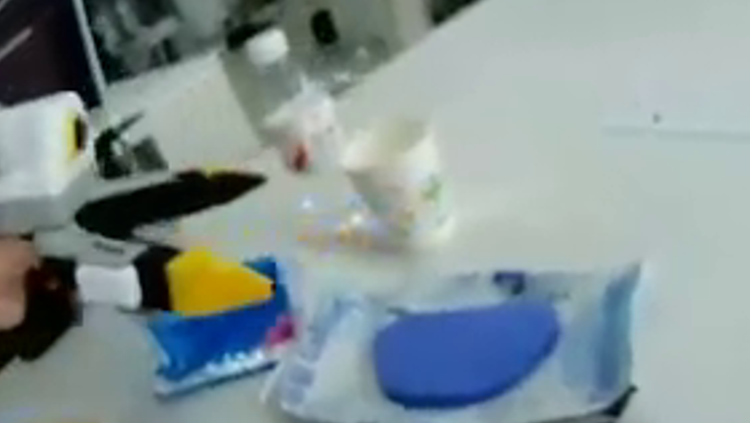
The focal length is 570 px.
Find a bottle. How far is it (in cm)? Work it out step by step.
Position in the image: (298, 111)
Edge pixels: (277, 30), (310, 170)
Apparent span = sqrt((310 - 277)^2 + (170 - 30)^2) = 144 px
Physical span: about 11.4 cm
Distance = focal length * physical span / apparent span = 570 * 11.4 / 144 = 45.1 cm
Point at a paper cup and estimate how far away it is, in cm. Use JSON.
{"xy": [392, 164], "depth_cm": 37.6}
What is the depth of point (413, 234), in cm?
40.8
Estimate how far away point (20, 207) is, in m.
0.24
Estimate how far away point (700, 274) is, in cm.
29.4
